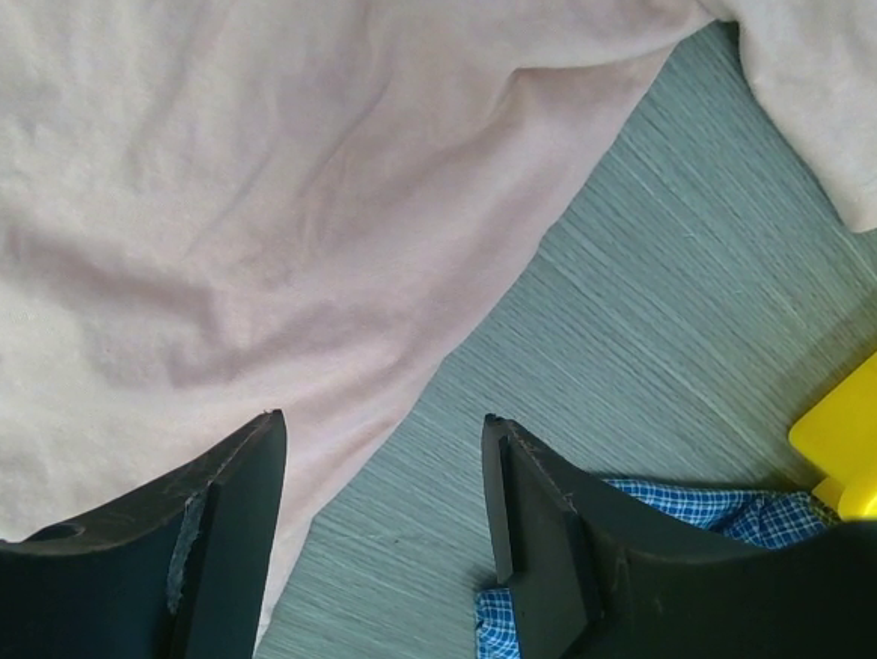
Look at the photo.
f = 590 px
Hit the blue checked cloth at 772,521 from its right side, as seen in the image: would it move toward the picture's middle?
Yes

With x increasing rightward, is the step dx from the image centre to the yellow bin at 835,435 positive?
Yes

